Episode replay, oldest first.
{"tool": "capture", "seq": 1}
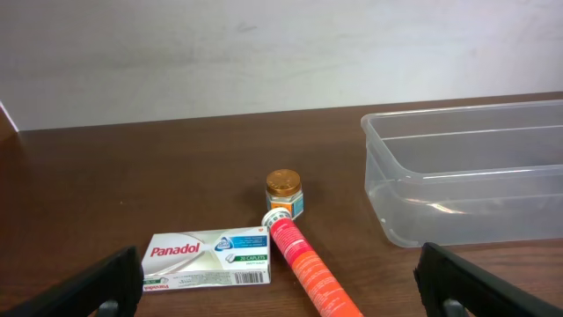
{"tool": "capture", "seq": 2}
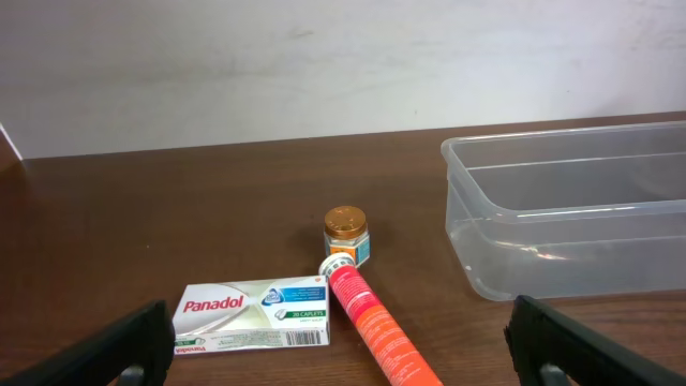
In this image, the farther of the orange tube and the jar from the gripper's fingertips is the jar.
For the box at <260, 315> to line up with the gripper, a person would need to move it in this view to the right.
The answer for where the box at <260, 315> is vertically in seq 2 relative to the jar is down.
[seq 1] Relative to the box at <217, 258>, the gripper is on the right.
